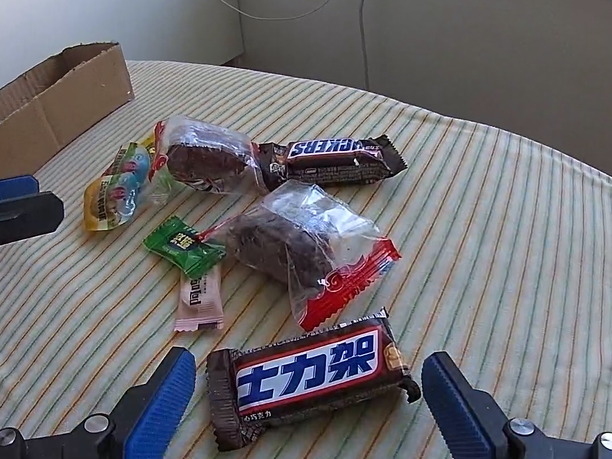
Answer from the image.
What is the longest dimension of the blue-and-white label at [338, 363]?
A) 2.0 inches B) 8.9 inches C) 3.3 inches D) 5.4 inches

A) 2.0 inches

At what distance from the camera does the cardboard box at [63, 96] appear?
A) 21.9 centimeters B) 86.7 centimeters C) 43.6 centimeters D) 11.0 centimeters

A) 21.9 centimeters

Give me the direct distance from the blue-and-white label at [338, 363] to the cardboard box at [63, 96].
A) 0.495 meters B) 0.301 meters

B) 0.301 meters

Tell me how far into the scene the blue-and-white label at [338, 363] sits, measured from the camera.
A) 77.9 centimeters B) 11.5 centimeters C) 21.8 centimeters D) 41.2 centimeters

B) 11.5 centimeters

